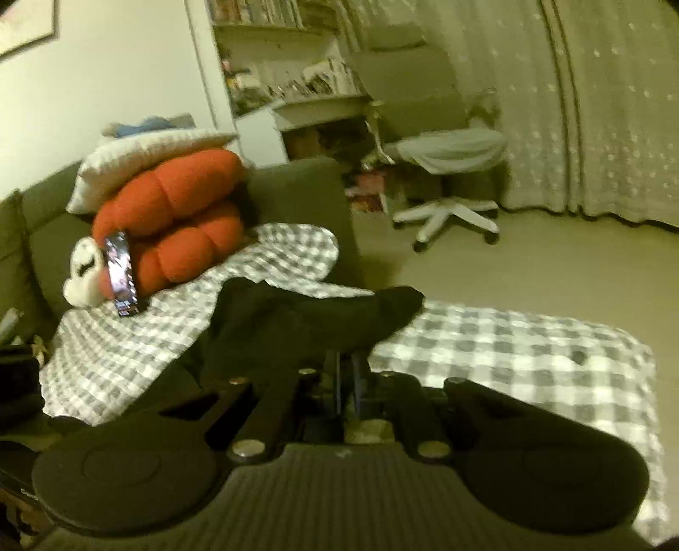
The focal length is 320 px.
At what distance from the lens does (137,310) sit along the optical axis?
18.49 inches

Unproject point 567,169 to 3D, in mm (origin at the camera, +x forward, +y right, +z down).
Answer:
(1179, 1108, -550)

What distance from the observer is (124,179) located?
49.1cm

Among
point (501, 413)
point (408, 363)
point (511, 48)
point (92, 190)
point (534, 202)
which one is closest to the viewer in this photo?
point (501, 413)

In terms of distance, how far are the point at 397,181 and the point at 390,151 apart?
545 millimetres

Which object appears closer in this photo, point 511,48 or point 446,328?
point 446,328

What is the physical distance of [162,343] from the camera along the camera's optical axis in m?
0.345

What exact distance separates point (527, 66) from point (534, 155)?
0.459 m

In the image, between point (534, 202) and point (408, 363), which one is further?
point (534, 202)

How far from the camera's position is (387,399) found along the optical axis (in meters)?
0.087

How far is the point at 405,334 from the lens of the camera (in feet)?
0.911

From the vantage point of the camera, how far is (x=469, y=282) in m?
1.027

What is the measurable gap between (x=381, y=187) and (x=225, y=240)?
52.27 inches

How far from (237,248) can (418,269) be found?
750 millimetres

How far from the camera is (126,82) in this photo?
81.3 cm

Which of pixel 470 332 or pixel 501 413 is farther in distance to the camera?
pixel 470 332

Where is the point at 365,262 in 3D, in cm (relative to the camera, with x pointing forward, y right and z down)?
(132.1, 9.9, -8.0)

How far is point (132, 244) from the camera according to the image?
47.9 cm

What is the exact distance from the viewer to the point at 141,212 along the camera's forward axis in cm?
47.0

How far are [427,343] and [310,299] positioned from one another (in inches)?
5.70

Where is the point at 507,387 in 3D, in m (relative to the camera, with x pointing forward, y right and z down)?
(0.194, 0.119, 0.076)

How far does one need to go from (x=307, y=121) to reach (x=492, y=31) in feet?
3.448

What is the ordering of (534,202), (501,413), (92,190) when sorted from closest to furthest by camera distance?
(501,413)
(92,190)
(534,202)
